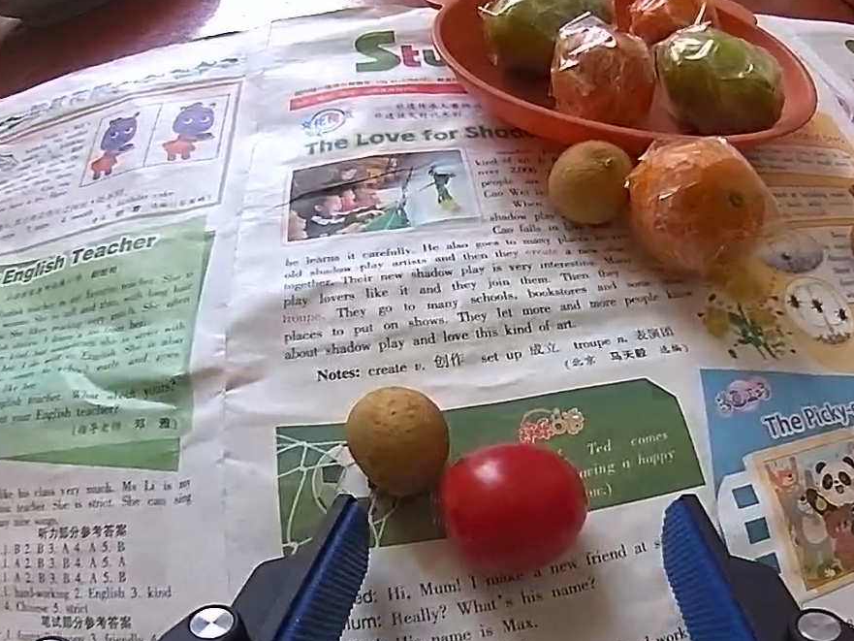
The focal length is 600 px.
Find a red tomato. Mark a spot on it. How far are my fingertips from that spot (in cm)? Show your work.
Where the fingertips would meet: pixel (511, 522), depth ≈ 13.1 cm
Red tomato: pixel (515, 505), depth ≈ 11.5 cm
Forward = object depth − fingertip depth = 11.5 − 13.1 = -1.6 cm
Right of the fingertips ≈ 0.1 cm
Down from the fingertips ≈ -0.8 cm
Total distance = √(forward² + right² + down²) = √((-1.6)² + 0.1² + (-0.8)²) = 1.8 cm
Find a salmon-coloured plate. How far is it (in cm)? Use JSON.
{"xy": [461, 23], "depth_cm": 21.3}
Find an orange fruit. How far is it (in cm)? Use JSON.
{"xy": [698, 203], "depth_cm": 15.0}
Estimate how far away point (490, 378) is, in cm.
15.4
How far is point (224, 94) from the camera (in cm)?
21.0
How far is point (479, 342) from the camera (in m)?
0.16
